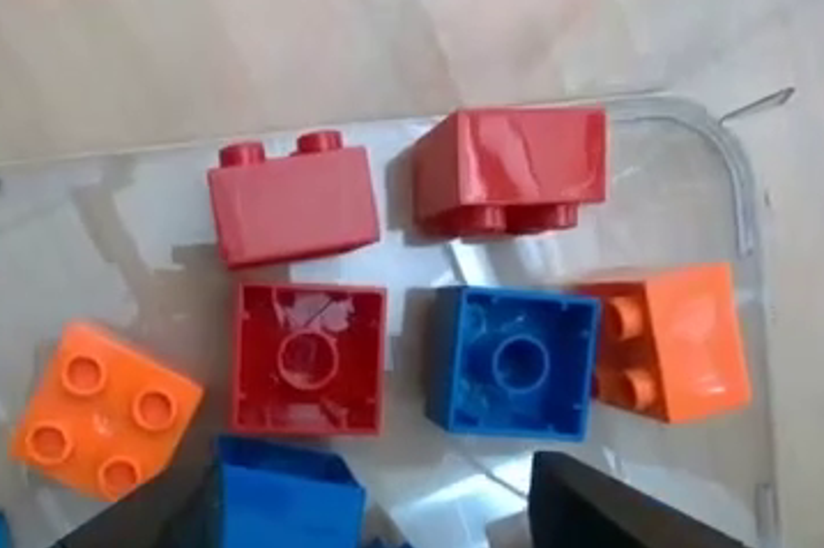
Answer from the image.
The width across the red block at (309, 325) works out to 31 millimeters.
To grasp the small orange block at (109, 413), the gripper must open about 31 millimeters.
